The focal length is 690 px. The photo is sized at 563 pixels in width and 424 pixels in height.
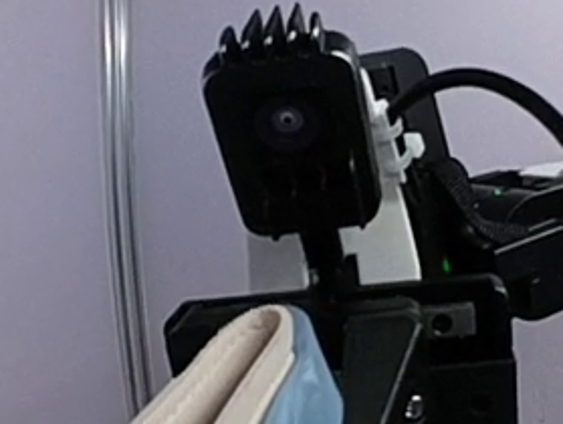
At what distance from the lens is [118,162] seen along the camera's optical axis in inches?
37.65

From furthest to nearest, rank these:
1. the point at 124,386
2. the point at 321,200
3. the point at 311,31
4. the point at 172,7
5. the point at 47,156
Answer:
the point at 124,386 > the point at 172,7 > the point at 47,156 > the point at 321,200 > the point at 311,31

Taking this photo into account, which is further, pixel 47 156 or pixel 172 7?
pixel 172 7

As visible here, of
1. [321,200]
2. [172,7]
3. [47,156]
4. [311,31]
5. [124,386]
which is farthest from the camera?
[124,386]

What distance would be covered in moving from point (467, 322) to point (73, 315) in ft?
2.588

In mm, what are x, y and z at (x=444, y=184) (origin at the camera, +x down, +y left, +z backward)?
(-11, -63, -262)

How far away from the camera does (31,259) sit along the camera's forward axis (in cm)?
82.2

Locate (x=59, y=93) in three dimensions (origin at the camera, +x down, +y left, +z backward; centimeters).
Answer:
(-15.7, 29.2, -86.8)

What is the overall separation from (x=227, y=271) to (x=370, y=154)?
77.0 centimetres

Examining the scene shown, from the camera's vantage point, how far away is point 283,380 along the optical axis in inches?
3.50

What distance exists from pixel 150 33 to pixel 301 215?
2.684 ft

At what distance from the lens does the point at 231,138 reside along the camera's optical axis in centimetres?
16.0

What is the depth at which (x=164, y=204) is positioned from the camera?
0.950m

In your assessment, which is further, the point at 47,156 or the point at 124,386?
the point at 124,386

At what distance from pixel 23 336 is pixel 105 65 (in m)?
0.388

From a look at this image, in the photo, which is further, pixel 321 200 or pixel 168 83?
pixel 168 83

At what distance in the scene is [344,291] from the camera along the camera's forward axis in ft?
0.635

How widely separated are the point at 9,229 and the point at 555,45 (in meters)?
0.668

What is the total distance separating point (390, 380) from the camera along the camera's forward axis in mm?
154

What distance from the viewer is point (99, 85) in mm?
941

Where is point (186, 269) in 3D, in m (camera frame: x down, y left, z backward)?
(0.079, 0.131, -0.944)

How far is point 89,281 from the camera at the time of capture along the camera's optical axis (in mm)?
926

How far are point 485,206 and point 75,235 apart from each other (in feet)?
2.337
